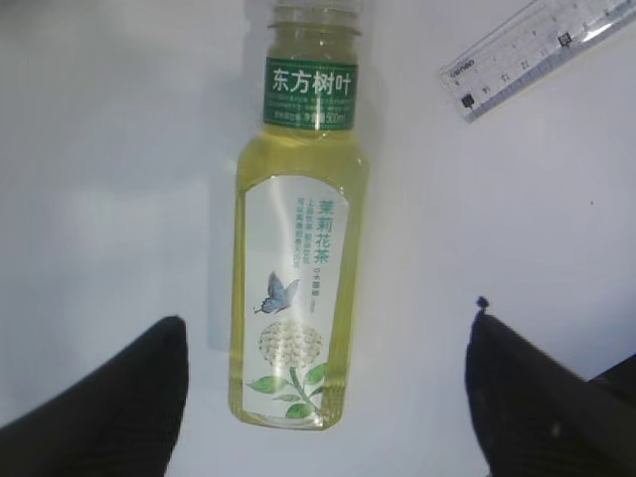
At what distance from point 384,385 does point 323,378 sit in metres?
0.088

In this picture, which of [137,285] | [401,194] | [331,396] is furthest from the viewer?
[137,285]

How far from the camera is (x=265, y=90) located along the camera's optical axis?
212 mm

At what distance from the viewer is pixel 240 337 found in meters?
0.228

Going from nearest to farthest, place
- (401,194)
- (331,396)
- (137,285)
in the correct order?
1. (331,396)
2. (401,194)
3. (137,285)

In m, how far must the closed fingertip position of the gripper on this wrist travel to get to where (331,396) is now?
0.128

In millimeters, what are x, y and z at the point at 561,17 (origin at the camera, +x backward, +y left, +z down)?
(-231, -114, -96)

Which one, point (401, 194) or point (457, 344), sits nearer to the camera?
point (401, 194)

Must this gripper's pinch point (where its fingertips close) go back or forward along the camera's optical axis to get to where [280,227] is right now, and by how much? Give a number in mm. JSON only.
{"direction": "forward", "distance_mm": 86}

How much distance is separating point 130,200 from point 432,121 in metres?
0.168

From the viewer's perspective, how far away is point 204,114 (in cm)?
25.4

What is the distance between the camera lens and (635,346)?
285mm

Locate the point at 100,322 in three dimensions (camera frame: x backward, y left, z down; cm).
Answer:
(-29.8, 13.2, 6.1)

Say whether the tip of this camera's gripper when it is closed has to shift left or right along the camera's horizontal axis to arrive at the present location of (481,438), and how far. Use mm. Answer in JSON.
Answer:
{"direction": "right", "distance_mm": 35}

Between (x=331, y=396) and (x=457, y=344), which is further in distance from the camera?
(x=457, y=344)

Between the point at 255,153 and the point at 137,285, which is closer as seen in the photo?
the point at 255,153

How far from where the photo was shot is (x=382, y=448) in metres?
0.320

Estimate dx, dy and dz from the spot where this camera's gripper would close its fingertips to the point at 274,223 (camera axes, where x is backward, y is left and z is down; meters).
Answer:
(-0.085, 0.021, -0.031)

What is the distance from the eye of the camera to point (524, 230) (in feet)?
0.873

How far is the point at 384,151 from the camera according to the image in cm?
25.6

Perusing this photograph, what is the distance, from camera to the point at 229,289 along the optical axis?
0.942 ft

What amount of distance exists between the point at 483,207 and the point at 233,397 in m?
0.163

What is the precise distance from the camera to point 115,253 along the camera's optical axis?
0.283 meters

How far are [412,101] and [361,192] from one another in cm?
6.5

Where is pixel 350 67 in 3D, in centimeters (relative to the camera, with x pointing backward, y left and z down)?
(-20.3, -1.3, -6.4)

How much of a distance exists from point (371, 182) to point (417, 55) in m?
0.067

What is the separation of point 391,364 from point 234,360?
108mm
